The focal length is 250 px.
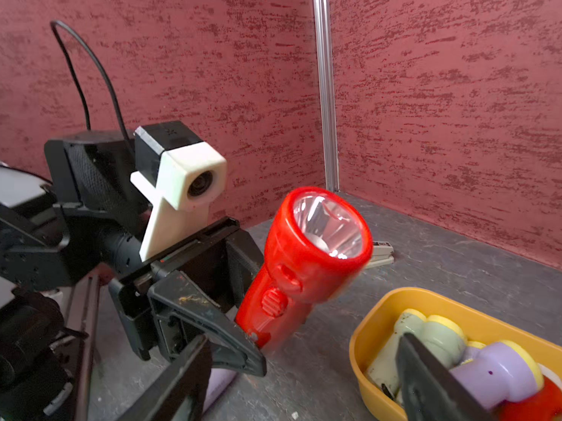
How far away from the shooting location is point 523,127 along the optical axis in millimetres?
419

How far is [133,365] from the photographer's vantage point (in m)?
0.40

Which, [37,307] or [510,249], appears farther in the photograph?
[510,249]

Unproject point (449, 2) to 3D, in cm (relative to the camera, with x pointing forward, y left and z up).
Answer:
(45.8, -32.4, 37.3)

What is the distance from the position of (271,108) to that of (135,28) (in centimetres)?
34.7

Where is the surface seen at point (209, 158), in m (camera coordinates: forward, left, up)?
(0.150, 0.041, 0.028)

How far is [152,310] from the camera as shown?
0.542 feet

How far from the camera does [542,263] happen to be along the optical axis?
18.09 inches

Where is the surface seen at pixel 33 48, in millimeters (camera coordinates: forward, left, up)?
(489, 442, 273)

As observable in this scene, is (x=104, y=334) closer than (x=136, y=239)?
No

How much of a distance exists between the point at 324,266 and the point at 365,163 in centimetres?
74.5

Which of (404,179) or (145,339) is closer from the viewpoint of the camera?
(145,339)

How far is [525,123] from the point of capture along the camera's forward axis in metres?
0.42

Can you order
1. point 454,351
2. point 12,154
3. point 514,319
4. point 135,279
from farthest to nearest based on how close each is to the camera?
point 12,154 > point 514,319 > point 454,351 > point 135,279

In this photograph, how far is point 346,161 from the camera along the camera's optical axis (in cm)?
85.2

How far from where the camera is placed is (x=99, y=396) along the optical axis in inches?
14.54

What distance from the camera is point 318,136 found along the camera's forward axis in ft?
2.83

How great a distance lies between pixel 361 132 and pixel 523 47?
39.9 cm

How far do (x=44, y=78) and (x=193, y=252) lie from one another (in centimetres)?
55.6

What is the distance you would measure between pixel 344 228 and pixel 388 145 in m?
0.66

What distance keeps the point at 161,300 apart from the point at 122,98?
1.853 ft

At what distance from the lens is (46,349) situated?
1.130 ft

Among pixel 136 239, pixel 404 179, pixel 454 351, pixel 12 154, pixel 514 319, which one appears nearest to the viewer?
pixel 136 239
